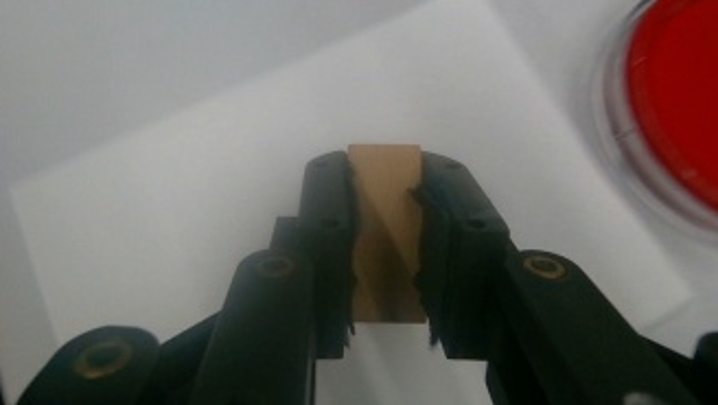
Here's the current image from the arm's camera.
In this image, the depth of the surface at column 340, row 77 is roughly 14 cm.
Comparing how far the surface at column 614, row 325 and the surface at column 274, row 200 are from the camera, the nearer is the surface at column 614, row 325.
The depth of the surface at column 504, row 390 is 7 cm.
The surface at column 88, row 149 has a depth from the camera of 13 cm.
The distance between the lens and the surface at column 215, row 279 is 12 cm.
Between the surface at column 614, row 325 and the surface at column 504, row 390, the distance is 2 cm.
